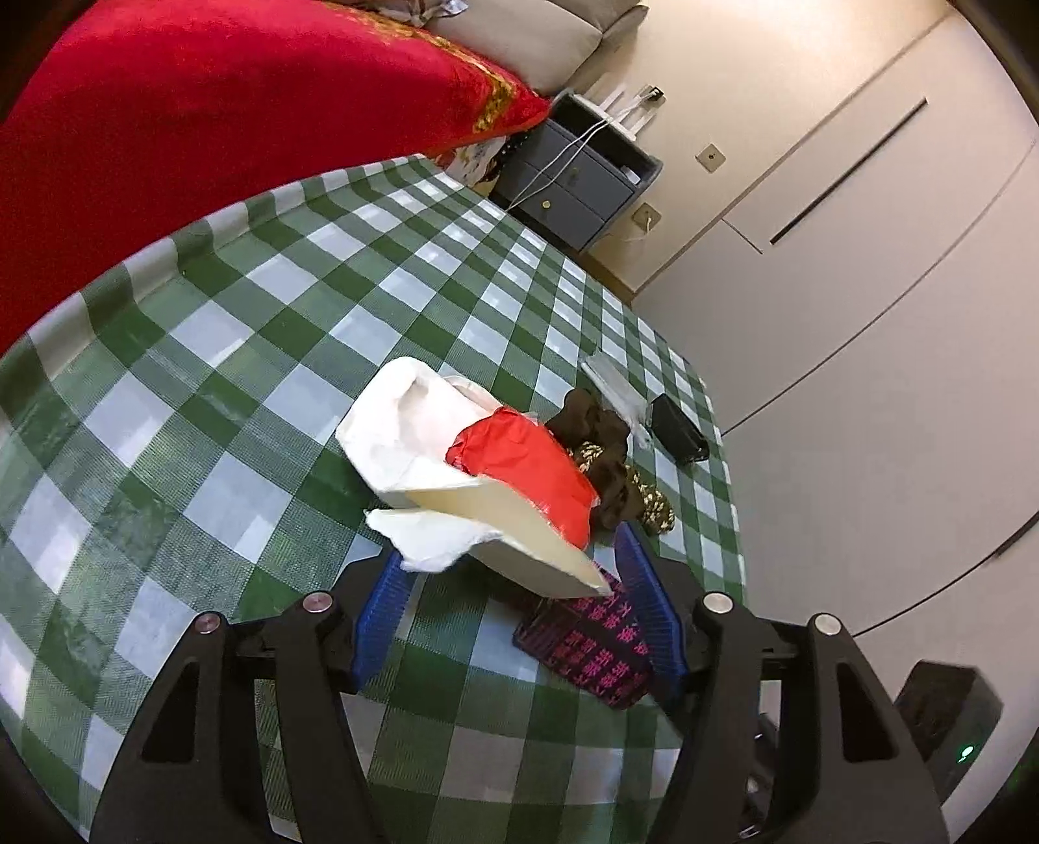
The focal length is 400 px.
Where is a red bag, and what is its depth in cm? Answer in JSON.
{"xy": [506, 446], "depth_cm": 16.6}
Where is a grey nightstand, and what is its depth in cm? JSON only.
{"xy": [611, 171], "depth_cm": 87.8}
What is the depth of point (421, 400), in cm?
17.6
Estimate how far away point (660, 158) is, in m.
1.08
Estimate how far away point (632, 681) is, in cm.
15.1
